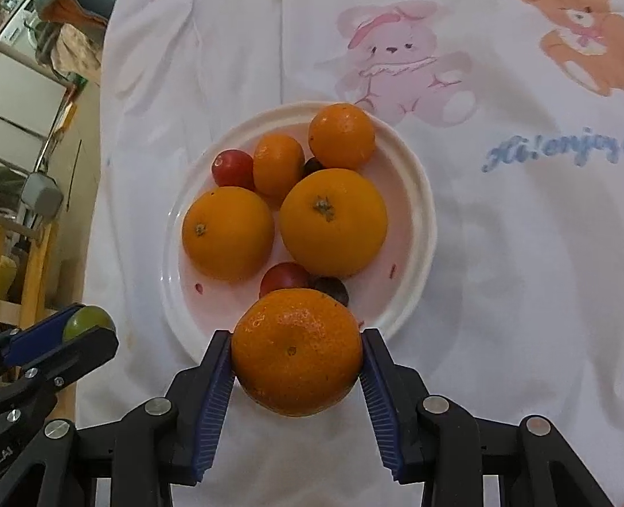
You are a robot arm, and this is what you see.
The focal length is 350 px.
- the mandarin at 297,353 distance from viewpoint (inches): 4
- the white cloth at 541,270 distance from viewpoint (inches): 6
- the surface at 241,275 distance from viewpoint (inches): 9
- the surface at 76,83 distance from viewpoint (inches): 76
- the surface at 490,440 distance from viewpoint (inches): 3
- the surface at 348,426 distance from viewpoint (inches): 8
